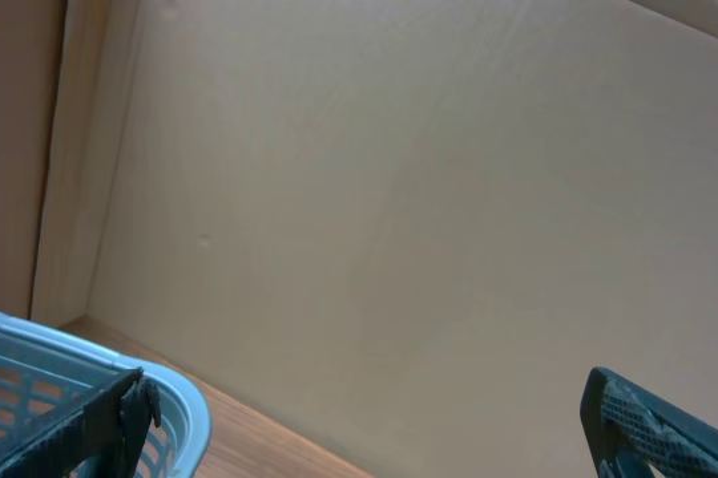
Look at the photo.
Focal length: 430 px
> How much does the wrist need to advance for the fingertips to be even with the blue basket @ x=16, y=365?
21.3 cm
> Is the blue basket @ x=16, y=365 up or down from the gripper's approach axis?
Down
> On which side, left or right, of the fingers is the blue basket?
Left
